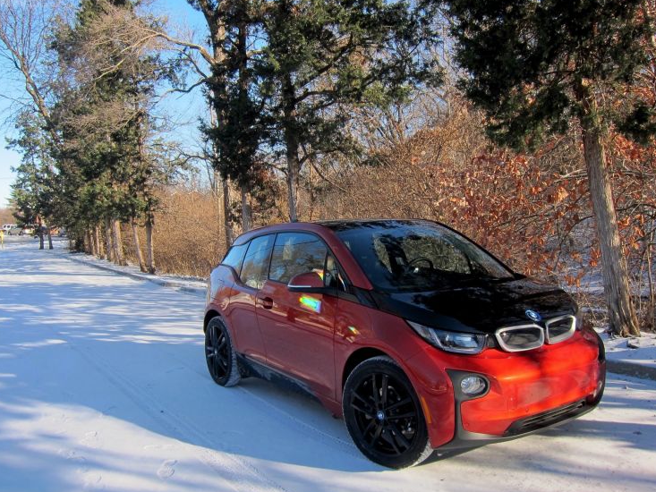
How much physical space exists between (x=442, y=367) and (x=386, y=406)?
55 cm

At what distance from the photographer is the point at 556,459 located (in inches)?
138

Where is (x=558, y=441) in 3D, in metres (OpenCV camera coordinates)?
(1.72, 1.46, 3.78)

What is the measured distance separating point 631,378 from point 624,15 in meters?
3.89

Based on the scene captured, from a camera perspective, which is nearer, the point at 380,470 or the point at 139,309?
the point at 380,470

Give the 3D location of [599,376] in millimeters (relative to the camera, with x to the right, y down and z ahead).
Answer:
(1956, 939, 3640)

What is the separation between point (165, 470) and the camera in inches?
144

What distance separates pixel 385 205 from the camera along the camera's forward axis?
1210 centimetres

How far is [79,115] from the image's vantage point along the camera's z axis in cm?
2151

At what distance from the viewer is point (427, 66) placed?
1280 cm

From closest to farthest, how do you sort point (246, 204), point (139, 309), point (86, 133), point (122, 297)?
point (139, 309), point (122, 297), point (246, 204), point (86, 133)

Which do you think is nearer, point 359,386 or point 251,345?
point 359,386

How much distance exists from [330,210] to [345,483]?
43.1 ft

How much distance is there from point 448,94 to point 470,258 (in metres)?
10.1

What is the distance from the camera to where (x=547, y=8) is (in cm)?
567

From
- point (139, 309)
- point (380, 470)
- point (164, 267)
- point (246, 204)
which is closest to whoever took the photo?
point (380, 470)

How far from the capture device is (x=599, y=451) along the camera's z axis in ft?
11.8

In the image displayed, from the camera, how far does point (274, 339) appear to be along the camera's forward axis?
15.1 ft

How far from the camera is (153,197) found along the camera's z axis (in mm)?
24165

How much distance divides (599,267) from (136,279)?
1617 centimetres

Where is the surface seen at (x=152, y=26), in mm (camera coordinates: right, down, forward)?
(-6036, -7568, 17590)

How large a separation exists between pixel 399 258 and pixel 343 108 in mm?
10221

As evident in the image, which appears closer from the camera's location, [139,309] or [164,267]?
[139,309]
